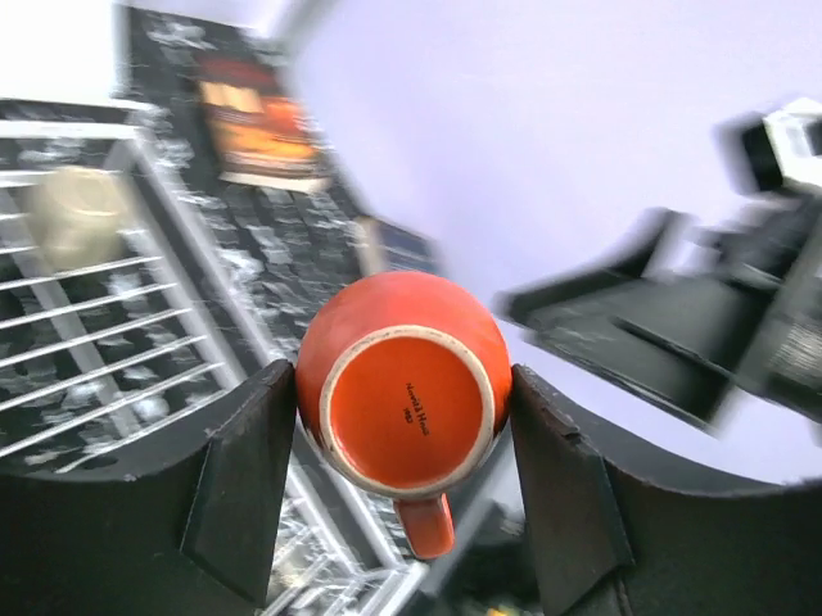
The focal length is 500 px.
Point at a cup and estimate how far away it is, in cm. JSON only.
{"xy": [403, 366], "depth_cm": 10.8}
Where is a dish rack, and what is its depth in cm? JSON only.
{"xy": [118, 347], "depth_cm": 41.1}
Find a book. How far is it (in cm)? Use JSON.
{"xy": [263, 141], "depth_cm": 63.4}
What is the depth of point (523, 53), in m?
0.65
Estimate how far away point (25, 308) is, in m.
0.38
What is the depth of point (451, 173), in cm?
75.2
